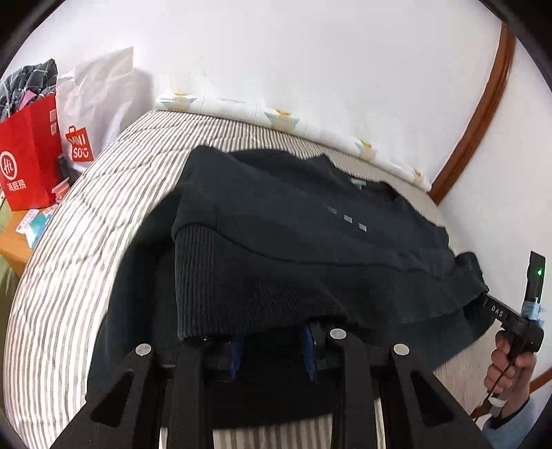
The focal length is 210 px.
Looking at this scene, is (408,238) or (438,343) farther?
(408,238)

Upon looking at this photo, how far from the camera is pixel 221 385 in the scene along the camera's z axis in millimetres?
111

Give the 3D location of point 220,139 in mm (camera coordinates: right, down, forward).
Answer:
(-92, -179, 349)

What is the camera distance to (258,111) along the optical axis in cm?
42.6

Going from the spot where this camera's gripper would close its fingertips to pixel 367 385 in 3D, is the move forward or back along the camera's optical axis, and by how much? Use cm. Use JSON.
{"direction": "back", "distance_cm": 8.1}

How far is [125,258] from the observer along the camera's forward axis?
0.455 ft

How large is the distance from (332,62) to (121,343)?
0.58 metres

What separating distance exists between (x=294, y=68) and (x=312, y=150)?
0.683 ft

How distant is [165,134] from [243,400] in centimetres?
39.5

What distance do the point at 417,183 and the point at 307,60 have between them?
526 mm

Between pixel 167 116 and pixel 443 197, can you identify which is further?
pixel 443 197

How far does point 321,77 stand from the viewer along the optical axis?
0.38 metres

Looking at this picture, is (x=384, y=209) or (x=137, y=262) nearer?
(x=137, y=262)

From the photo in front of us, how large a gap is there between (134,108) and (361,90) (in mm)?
553

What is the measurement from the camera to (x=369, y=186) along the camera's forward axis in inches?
14.41

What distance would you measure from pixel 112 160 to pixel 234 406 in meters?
0.33

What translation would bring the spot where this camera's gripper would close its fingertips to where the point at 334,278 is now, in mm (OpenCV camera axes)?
(58, 3, 57)

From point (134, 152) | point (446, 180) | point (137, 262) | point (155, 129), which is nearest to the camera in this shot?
point (137, 262)

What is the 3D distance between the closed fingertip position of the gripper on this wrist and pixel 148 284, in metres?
0.09

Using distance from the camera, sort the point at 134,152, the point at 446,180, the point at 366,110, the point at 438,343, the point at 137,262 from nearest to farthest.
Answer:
the point at 137,262 < the point at 438,343 < the point at 134,152 < the point at 366,110 < the point at 446,180

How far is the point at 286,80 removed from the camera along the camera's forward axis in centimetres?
39.1

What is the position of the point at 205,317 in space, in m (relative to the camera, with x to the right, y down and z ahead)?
(-0.029, 0.036, 0.086)

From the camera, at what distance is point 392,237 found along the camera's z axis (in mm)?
277

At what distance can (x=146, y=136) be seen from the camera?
29.2 centimetres

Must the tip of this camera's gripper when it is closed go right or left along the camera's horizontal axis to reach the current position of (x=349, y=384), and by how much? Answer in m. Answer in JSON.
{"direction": "right", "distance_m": 0.025}

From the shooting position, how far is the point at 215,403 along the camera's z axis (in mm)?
102

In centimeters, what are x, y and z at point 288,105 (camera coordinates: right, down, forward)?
(4.1, -31.8, 43.8)
